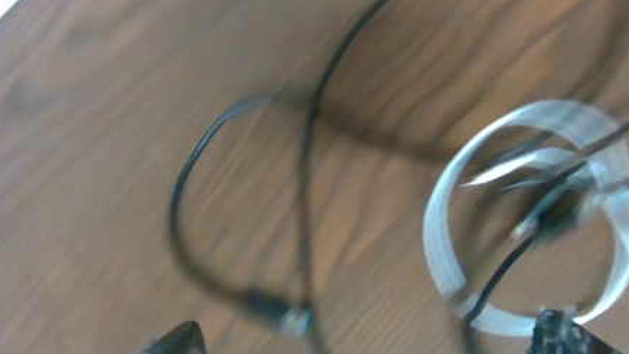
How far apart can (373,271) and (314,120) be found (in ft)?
0.346

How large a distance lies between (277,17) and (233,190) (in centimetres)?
12.6

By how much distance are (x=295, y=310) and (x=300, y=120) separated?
0.399ft

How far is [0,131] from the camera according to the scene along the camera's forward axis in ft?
1.272

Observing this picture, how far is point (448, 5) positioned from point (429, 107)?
0.071 metres

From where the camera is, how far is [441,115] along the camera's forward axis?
0.931 feet

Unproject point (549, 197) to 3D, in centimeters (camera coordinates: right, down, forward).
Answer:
(13.3, 1.2, 25.2)

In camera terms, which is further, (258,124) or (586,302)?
(258,124)

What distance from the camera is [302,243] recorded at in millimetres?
291

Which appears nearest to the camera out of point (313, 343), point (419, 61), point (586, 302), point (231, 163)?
point (586, 302)

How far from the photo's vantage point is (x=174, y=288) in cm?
31.0

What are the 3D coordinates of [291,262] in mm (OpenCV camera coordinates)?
(-14, 53, 291)

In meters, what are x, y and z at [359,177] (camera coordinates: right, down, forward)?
(0.028, 0.001, 0.290)

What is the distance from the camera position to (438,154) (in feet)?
0.913

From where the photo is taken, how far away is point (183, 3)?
365mm

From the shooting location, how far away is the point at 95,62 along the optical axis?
0.376m

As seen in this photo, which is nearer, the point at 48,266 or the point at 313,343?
the point at 313,343

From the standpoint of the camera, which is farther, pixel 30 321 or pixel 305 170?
pixel 30 321

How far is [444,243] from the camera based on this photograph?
26.4 centimetres

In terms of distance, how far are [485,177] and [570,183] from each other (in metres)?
0.047

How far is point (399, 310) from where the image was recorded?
0.264 metres

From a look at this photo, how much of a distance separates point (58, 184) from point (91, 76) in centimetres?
8.5

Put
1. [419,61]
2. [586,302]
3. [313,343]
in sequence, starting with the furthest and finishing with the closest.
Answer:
[419,61]
[313,343]
[586,302]
